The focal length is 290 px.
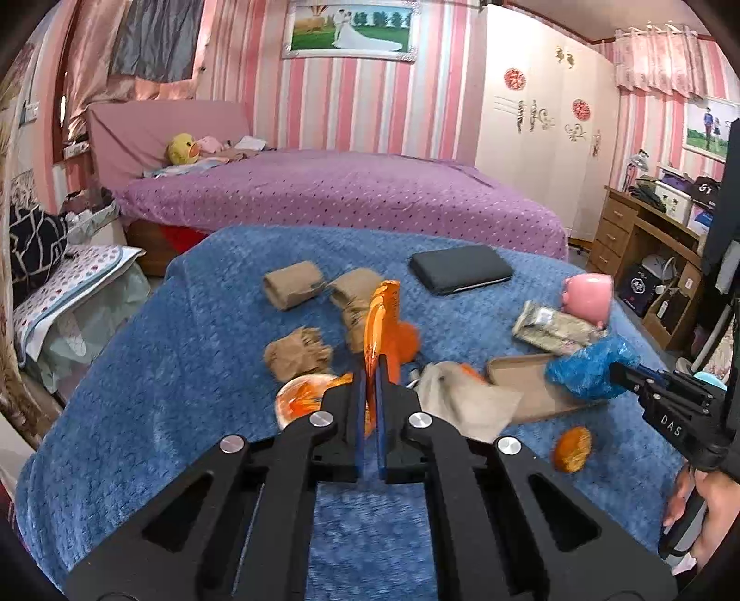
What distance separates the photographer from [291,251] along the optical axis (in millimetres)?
393

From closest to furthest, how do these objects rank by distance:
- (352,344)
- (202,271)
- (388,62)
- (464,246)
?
1. (352,344)
2. (202,271)
3. (464,246)
4. (388,62)

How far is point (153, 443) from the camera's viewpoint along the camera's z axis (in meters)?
0.136

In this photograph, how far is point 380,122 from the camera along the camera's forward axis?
2.441 m

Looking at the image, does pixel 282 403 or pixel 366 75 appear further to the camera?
pixel 366 75

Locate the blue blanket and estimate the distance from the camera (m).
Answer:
(138, 370), 0.188 m

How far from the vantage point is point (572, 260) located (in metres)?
1.979

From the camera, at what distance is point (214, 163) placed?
147.9cm

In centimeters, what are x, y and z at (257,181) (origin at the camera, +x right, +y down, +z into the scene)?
(-43.2, -43.6, 98.6)

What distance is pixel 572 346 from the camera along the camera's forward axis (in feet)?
0.845

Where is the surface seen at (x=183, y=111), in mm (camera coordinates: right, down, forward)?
(-1327, -1306, 1391)

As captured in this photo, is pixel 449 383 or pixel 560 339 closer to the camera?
pixel 449 383

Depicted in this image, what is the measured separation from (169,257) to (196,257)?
984mm

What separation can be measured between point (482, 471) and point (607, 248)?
2.463 meters

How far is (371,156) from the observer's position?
2037mm

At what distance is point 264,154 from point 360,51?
1414 millimetres

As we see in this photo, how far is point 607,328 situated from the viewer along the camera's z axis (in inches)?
11.81

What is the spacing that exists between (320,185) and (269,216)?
0.215 m
